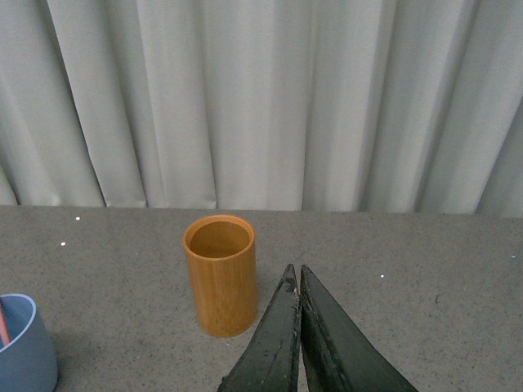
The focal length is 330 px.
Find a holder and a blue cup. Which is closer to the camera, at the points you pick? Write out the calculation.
Holder: at (220, 275), depth ≈ 34.5 cm
Blue cup: at (25, 346), depth ≈ 29.5 cm
Depths: 29.5 < 34.5
Closer: blue cup
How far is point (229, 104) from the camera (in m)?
0.564
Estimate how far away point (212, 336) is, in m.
0.401
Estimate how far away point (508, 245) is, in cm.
55.3
